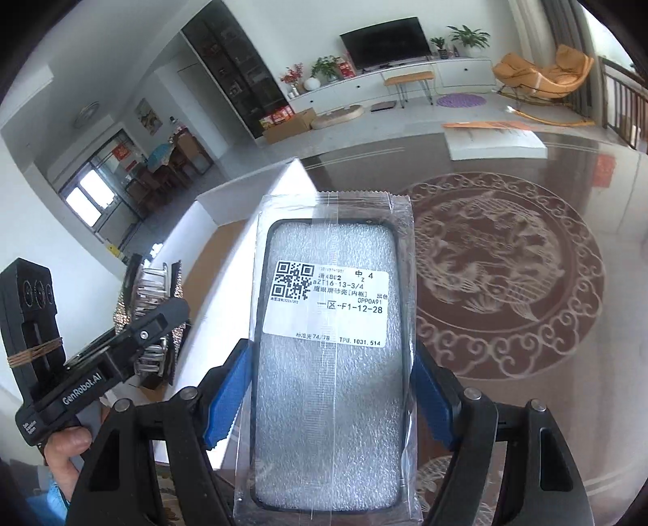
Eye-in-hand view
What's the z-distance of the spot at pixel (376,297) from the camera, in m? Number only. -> 0.1
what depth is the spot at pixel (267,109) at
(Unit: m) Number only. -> 2.7
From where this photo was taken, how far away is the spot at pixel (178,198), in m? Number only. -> 3.4
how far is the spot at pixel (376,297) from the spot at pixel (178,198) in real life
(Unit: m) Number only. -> 4.4
